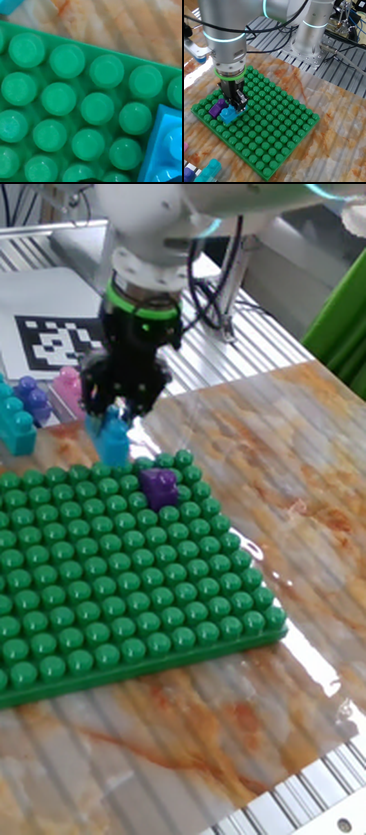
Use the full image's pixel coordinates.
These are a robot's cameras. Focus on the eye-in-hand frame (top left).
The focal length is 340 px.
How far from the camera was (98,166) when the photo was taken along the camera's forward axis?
0.287m

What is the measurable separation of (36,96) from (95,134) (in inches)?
2.21

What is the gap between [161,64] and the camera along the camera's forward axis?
0.270m

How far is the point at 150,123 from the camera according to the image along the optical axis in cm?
26.9

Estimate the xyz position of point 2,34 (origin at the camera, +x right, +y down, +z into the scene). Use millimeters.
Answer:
(-68, -44, 274)

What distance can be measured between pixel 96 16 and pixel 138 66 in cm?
6.5

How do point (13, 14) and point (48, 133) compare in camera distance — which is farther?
point (13, 14)

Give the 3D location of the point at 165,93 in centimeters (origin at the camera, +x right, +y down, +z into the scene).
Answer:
(6.0, 0.2, 27.0)

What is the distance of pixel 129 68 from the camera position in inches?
10.78

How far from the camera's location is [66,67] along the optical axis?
26.6 cm

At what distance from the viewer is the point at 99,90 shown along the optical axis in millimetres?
277

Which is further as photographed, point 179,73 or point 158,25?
point 158,25

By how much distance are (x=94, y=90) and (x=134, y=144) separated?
5.5cm

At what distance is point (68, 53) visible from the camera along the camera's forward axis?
264 mm

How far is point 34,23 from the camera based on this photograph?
1.006 feet

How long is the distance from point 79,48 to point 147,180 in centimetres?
11.4
